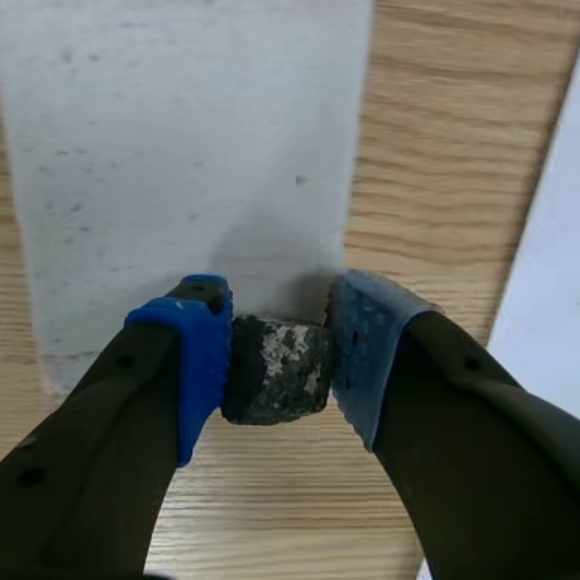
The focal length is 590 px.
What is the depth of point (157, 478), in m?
0.11
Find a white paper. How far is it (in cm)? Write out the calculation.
Position in the image: (182, 68)
Edge pixels: (11, 162), (352, 162)
Span in the image = 352 - 11 = 341 px
Real span ≈ 5.8 cm
Depth = focal length × real span / span in the image = 590 × 5.8 / 341 = 10.0 cm
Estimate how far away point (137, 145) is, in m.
0.10
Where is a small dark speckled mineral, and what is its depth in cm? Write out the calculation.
Position in the image: (278, 382)
Edge pixels: (231, 367), (329, 381)
Span in the image = √((329 - 231)² + (381 - 367)²) = 99 px
Real span ≈ 2.2 cm
Depth = focal length × real span / span in the image = 590 × 2.2 / 99 = 13.1 cm
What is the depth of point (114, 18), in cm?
8.9
